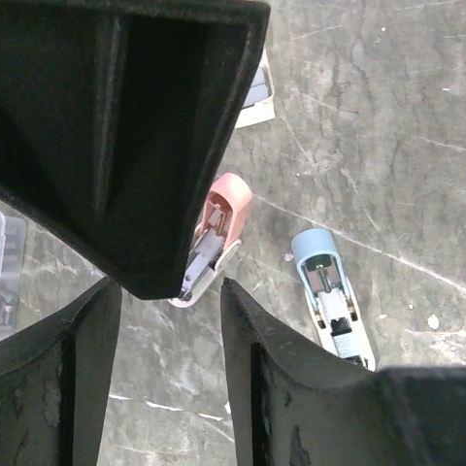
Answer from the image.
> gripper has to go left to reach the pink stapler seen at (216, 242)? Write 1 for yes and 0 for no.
0
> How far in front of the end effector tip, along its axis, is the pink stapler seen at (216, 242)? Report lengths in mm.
92 mm
